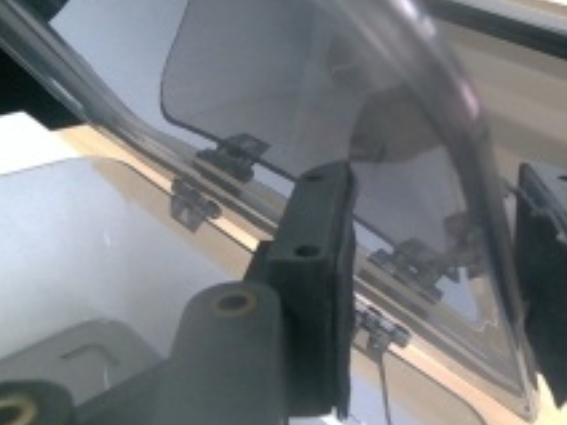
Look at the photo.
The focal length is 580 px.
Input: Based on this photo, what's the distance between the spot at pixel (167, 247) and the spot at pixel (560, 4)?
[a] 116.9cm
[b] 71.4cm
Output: [a]
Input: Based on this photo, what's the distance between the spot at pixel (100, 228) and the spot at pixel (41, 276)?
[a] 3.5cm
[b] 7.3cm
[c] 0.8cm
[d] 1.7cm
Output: [a]
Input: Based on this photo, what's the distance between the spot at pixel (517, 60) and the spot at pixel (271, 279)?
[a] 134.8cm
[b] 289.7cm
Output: [a]
